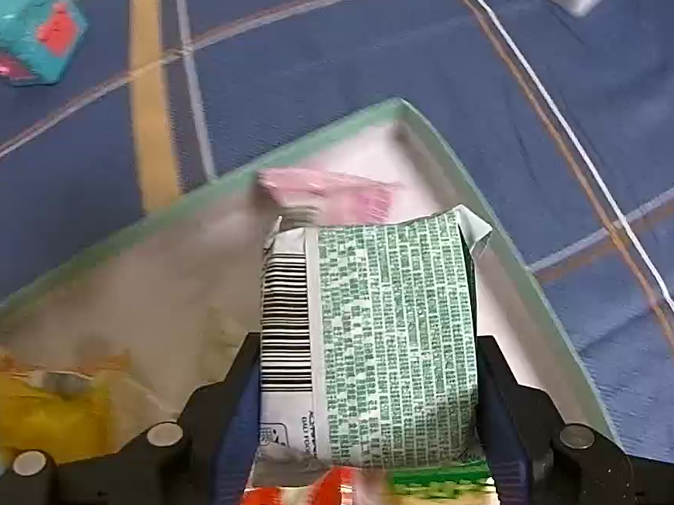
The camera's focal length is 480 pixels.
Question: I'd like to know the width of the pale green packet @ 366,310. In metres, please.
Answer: It measures about 0.048 meters.

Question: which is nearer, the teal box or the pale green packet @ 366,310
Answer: The pale green packet, it seems.

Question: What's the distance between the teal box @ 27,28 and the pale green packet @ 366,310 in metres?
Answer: 0.349 meters

